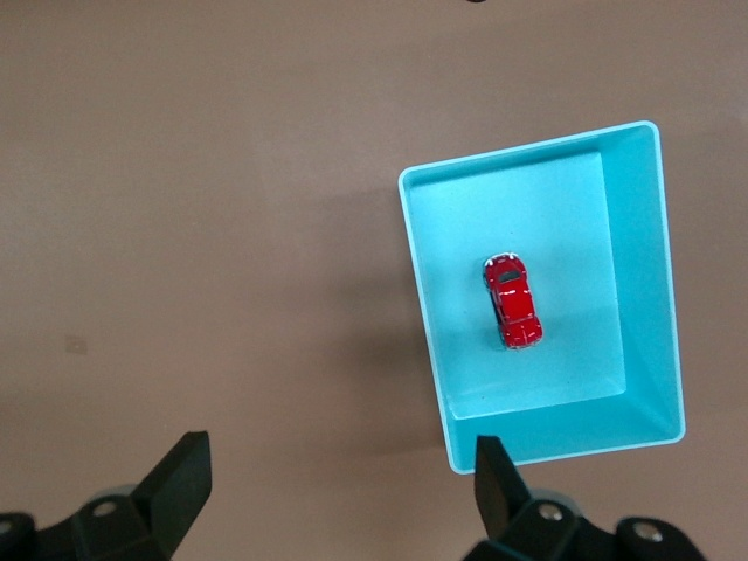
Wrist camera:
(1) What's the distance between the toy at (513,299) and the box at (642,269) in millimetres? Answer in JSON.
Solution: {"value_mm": 134}
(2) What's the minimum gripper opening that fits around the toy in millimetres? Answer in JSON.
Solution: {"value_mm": 43}
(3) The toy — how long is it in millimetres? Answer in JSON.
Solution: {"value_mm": 110}
